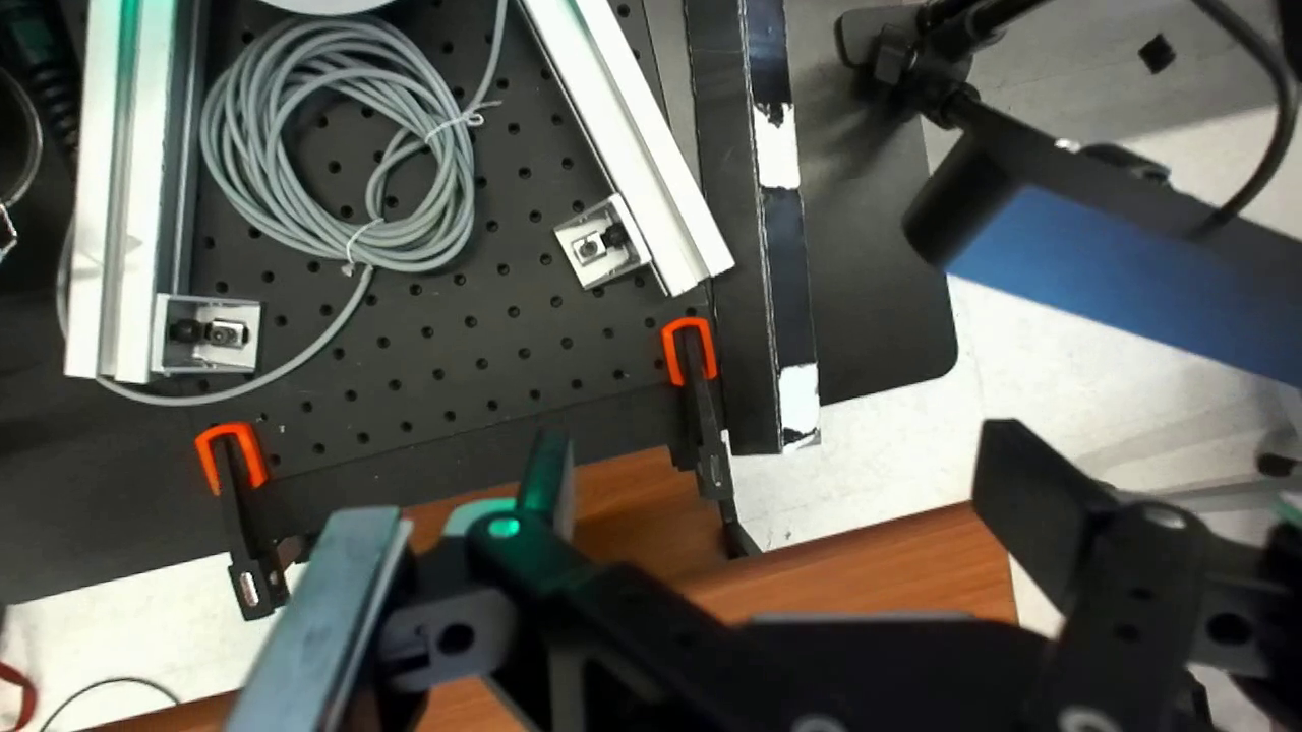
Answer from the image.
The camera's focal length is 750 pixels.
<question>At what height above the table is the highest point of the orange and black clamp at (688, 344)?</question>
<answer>Its top is 0.9 inches up.</answer>
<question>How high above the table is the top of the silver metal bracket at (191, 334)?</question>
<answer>Its top is 1.5 inches up.</answer>
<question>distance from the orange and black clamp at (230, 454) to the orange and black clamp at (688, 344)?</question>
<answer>~10.7 inches</answer>
